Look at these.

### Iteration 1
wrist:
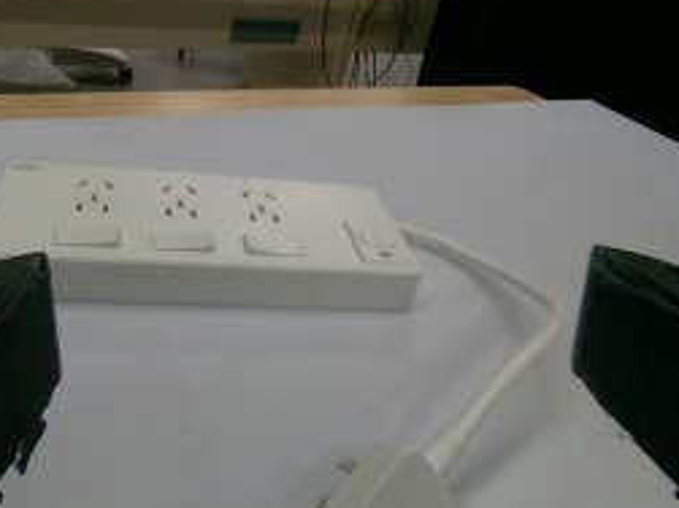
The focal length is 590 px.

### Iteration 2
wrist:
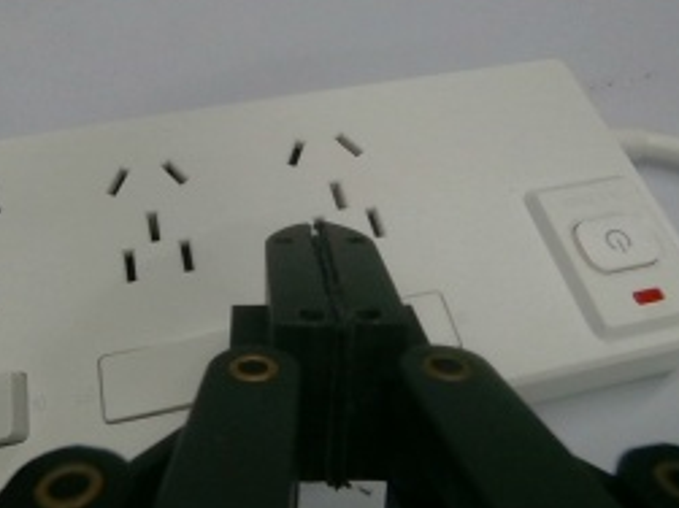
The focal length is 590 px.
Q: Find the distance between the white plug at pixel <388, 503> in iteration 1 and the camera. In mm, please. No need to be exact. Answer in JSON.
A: {"answer_mm": 182}
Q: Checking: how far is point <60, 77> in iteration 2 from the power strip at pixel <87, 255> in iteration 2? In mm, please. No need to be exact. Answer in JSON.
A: {"answer_mm": 88}
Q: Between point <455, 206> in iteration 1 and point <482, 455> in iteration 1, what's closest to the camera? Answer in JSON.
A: {"answer": "point <482, 455> in iteration 1"}
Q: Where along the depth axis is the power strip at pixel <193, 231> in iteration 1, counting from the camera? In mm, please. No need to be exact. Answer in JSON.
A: {"answer_mm": 280}
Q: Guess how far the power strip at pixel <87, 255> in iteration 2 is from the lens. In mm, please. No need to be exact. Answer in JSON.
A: {"answer_mm": 124}
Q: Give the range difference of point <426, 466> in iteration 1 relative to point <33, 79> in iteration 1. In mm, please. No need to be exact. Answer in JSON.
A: {"answer_mm": -1418}
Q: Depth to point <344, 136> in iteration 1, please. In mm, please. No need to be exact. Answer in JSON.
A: {"answer_mm": 485}
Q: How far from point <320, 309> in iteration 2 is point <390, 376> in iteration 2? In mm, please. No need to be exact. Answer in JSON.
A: {"answer_mm": 13}
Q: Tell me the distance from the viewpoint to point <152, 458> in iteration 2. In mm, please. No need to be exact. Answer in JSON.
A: {"answer_mm": 66}
